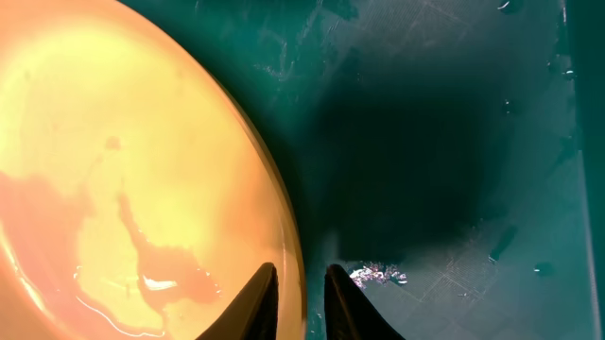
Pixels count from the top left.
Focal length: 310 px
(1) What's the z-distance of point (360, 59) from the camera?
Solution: approximately 3.5 in
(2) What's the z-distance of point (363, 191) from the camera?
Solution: approximately 3.8 in
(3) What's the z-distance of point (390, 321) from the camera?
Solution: approximately 4.2 in
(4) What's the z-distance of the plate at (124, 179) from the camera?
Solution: approximately 4.6 in
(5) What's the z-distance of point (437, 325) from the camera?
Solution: approximately 4.0 in
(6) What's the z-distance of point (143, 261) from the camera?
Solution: approximately 4.9 in
